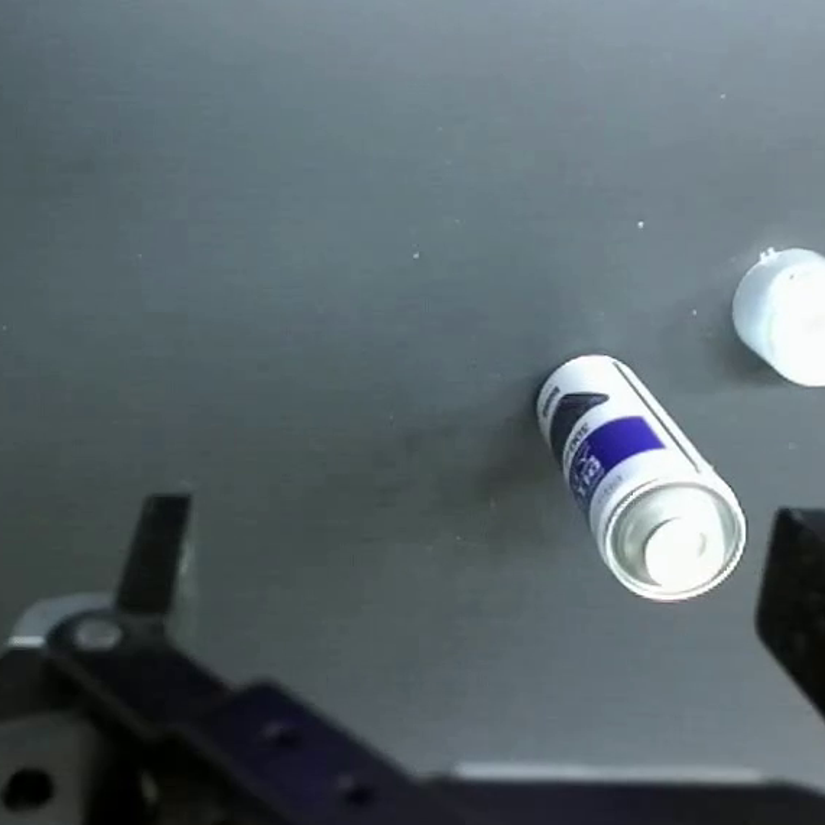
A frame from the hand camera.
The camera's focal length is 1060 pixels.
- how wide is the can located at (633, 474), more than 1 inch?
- Yes
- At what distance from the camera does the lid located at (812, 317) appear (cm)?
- 52.0 centimetres
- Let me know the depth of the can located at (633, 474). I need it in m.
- 0.471 metres
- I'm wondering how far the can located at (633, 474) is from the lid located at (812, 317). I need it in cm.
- 13.7 centimetres
